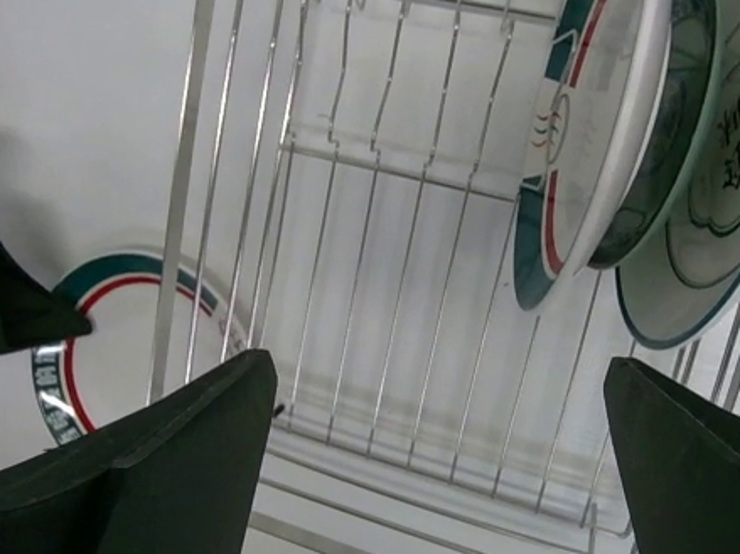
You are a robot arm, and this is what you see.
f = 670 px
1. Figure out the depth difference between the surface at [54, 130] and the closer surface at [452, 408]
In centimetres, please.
7.9
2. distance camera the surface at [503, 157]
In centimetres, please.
41.7
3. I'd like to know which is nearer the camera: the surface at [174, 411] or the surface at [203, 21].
surface at [174, 411]
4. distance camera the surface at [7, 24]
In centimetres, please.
53.5
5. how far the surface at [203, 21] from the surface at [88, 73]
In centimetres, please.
10.9
